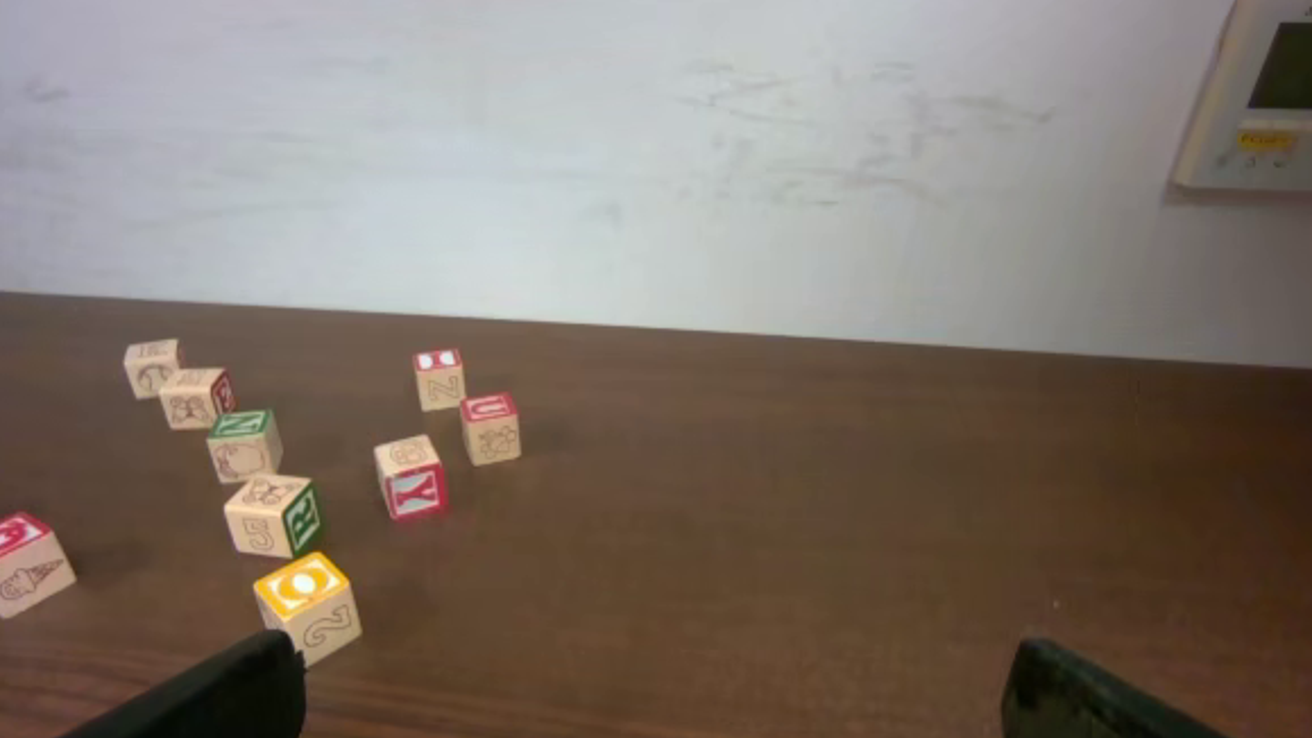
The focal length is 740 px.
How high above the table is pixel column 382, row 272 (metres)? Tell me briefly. Its height is 0.038m.
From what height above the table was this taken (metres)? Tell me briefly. It's 0.250m up.
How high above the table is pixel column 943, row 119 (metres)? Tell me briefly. It's 0.180m up.
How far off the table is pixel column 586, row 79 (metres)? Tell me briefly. Its height is 0.198m.
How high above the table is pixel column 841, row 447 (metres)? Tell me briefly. It's 0.000m up.
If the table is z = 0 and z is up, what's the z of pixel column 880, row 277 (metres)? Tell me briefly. It's 0.057m up.
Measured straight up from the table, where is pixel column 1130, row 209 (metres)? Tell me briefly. It's 0.122m up.
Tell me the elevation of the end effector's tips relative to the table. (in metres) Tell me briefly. The tips are 0.174m up.
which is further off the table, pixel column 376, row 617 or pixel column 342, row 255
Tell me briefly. Pixel column 342, row 255 is higher.
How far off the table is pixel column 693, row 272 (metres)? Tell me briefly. It's 0.053m up.
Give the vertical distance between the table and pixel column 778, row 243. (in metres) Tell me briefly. Its height is 0.080m.
